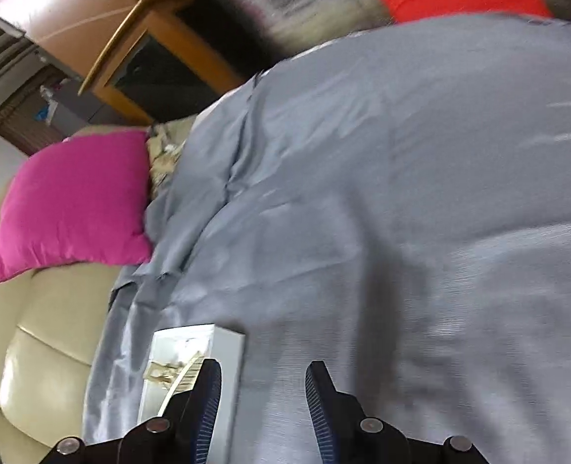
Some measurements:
Query: Estimate, in the real 3D scene, the distance from the spot at x=350, y=461 to the spot at x=165, y=440. A rough figure will do. Say it as you would aloud.
Result: five centimetres
Query: I want to know how far the spot at x=331, y=131 is from the camera. A rough figure will do. Say it as you would aloud.
Result: forty-eight centimetres
Query: Camera-wise, the spot at x=335, y=107 or the spot at x=383, y=350, which is closer?
Result: the spot at x=383, y=350
Query: Camera distance of the spot at x=132, y=286? A rough figure will do. Say it as you would aloud.
Result: fifty-four centimetres
Query: So how far is the spot at x=132, y=286 from the spot at x=479, y=380? A rough figure will do. Say it as you would aloud.
Result: fifty-eight centimetres
Query: From this vantage point, how far off is the spot at x=350, y=461? A rough figure will do. Say it as you would aloud.
Result: six centimetres
